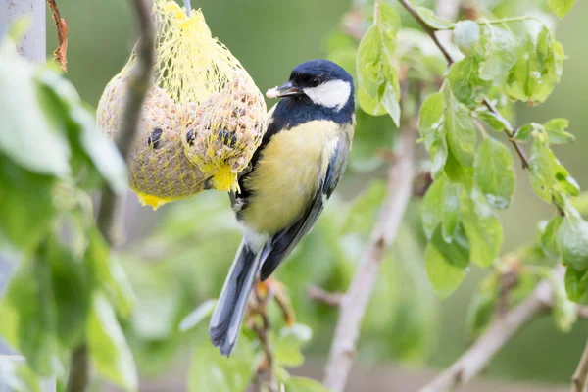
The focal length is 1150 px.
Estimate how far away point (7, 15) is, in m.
0.350
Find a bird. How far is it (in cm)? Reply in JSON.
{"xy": [285, 182], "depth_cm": 49.5}
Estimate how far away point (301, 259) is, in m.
0.555
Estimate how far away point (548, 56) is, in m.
0.399
